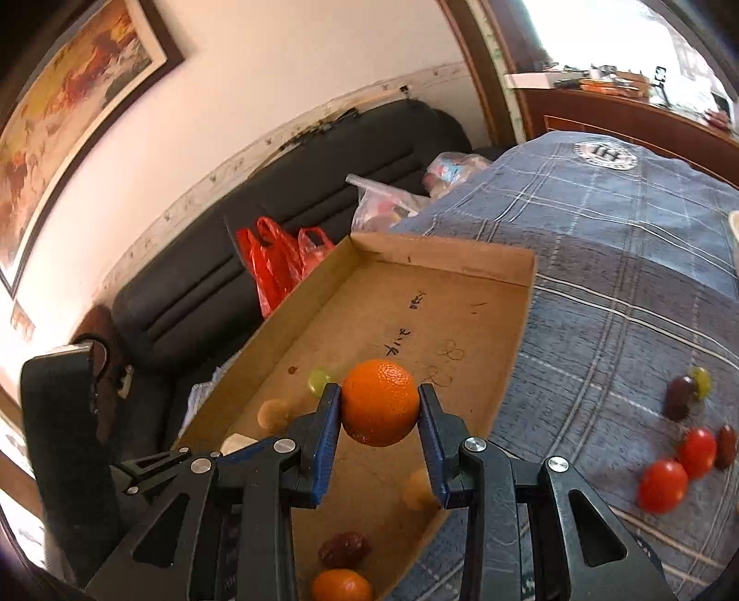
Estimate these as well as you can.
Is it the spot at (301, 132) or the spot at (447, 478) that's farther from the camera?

spot at (301, 132)

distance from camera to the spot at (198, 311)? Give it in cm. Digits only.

102.3

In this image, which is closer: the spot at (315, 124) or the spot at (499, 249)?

spot at (499, 249)

